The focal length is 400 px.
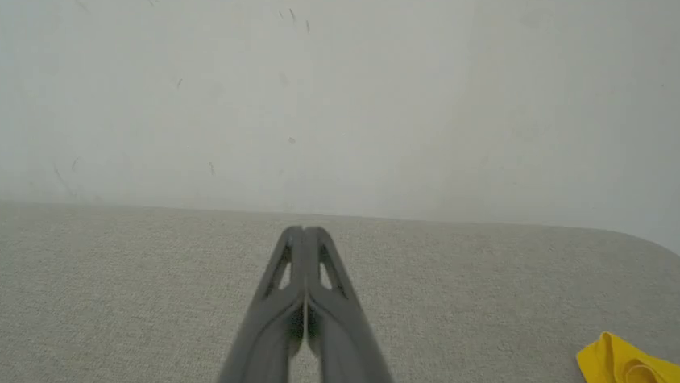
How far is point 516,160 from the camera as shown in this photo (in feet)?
1.83

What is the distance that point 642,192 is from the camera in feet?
1.85

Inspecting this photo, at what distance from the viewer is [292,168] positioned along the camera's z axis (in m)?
0.58

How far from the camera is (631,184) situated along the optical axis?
560mm

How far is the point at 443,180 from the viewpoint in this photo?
1.891 feet

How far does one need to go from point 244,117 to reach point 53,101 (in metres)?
0.29

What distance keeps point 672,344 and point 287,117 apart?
17.68 inches

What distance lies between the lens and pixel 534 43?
1.572 feet

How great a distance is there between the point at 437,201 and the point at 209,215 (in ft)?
1.08

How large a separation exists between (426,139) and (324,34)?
0.634ft

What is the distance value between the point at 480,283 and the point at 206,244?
0.819ft

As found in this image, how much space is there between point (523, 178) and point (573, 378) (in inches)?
13.89

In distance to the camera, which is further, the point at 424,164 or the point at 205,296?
the point at 424,164

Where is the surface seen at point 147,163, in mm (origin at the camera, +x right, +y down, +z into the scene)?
(-296, -43, 586)

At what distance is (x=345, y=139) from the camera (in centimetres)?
55.2

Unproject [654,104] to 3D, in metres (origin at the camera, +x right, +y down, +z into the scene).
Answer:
(0.386, -0.107, 0.507)

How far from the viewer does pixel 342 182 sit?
0.58 metres

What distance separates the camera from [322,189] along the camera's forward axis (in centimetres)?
59.3

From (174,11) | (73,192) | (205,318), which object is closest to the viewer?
(205,318)

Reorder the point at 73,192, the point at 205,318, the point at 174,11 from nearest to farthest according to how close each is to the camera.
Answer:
the point at 205,318, the point at 174,11, the point at 73,192

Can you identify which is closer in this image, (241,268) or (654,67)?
(241,268)

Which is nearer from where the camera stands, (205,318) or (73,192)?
(205,318)

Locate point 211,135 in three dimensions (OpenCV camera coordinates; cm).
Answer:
(-18.6, -8.1, 55.8)
